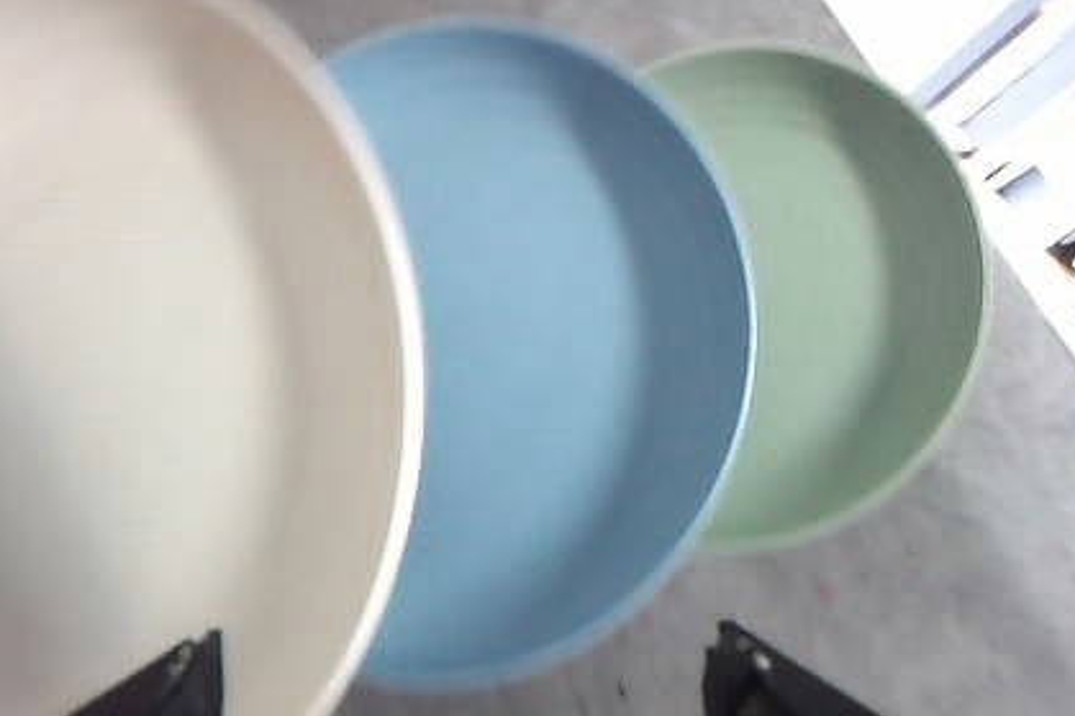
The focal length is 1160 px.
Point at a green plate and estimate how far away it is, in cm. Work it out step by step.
Position in the image: (855, 216)
Edge pixels: (804, 52), (860, 511)
Size in pixels = √((860 - 804)² + (511 - 52)²) = 462 px
Actual size ≈ 17.7 cm
Depth = focal length × actual size / size in pixels = 1160 × 17.7 / 462 = 44.4 cm
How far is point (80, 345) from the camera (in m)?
0.290
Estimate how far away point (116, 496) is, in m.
0.284
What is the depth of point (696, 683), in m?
0.497
